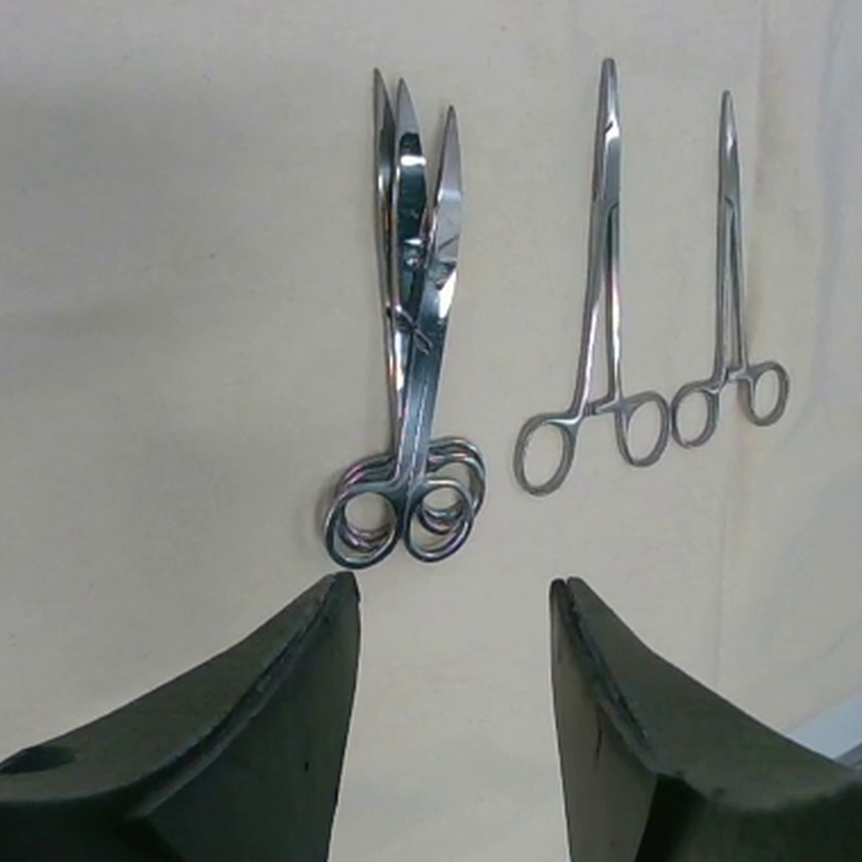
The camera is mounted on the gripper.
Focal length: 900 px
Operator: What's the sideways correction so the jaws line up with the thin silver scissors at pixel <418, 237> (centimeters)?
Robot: Left: 1.7 cm.
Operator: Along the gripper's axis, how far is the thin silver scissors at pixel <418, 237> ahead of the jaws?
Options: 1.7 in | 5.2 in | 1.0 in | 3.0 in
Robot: 5.2 in
